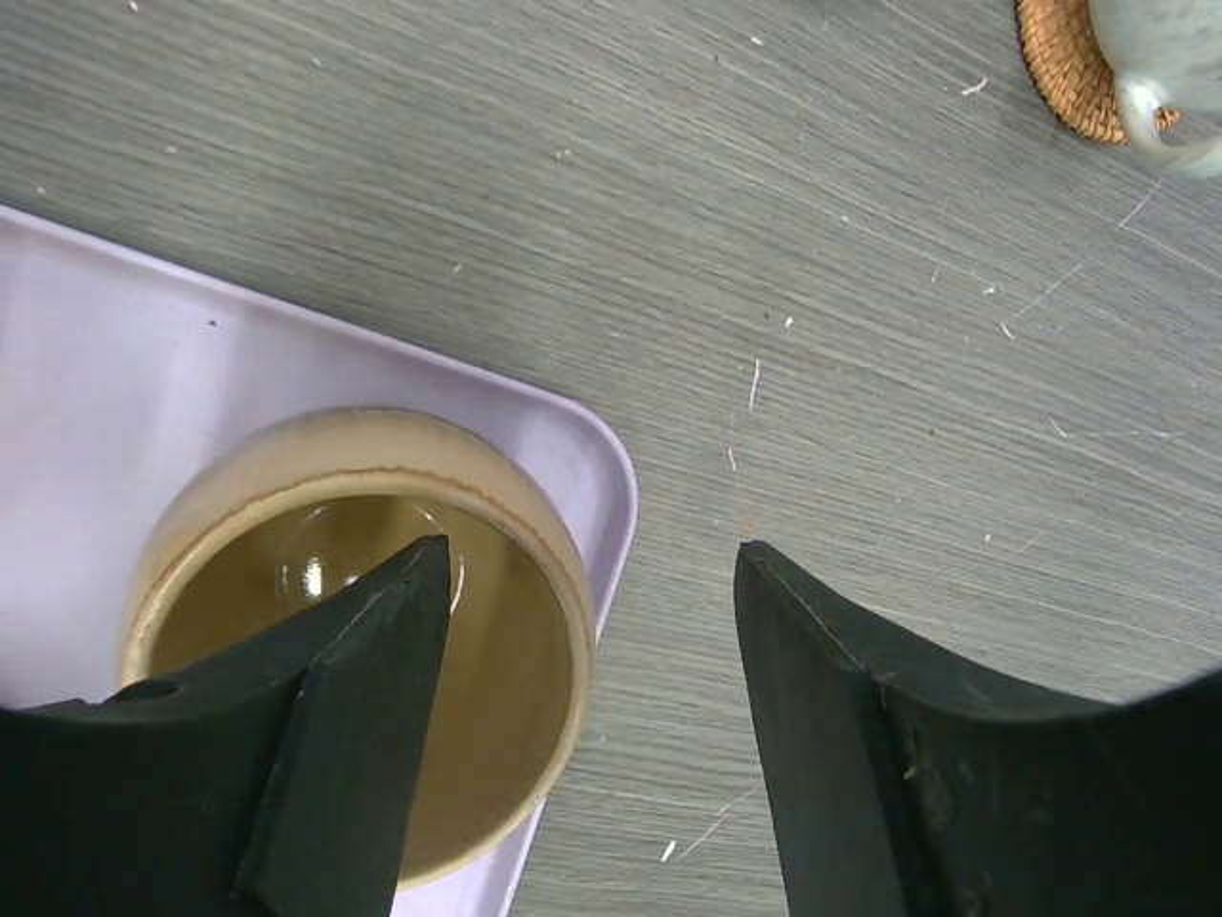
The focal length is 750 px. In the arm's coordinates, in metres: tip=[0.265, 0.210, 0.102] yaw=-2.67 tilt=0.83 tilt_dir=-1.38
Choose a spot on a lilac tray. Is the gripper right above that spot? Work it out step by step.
Lilac tray: at (142, 363)
Where the gripper would land: (581, 550)
Error right in the image ≈ -0.101 m
Error up in the image ≈ 0.040 m
Image right, in the arm's axes = (cos(yaw), sin(yaw)) = (cos(-2.67), sin(-2.67)) = (-0.891, -0.454)
Image up, in the arm's axes = (-sin(yaw), cos(yaw)) = (0.454, -0.891)
Move = error right × image right + error up × image up = -0.101 × (-0.891, -0.454) + 0.040 × (0.454, -0.891) = (0.108, 0.010) m
Target = tip + move = (0.265, 0.210) + (0.108, 0.010) = (0.373, 0.220) m
Length of the move = √(0.108² + 0.010²) = 0.108 m
Lined up (within 0.02 m)? 0.108 ≥ 0.02, so no
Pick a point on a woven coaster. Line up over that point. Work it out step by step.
Woven coaster: at (1072, 75)
Where the gripper would land: (581, 550)
Error right in the image ≈ 0.206 m
Error up in the image ≈ 0.150 m
Image right, in the arm's axes = (cos(yaw), sin(yaw)) = (cos(-2.67), sin(-2.67)) = (-0.891, -0.454)
Image up, in the arm's axes = (-sin(yaw), cos(yaw)) = (0.454, -0.891)
Move = error right × image right + error up × image up = 0.206 × (-0.891, -0.454) + 0.150 × (0.454, -0.891) = (-0.115, -0.227) m
Target = tip + move = (0.265, 0.210) + (-0.115, -0.227) = (0.150, -0.017) m
Length of the move = √((-0.115)² + (-0.227)²) = 0.254 m
Lined up before moving (within 0.02 m)? 0.254 ≥ 0.02, so no
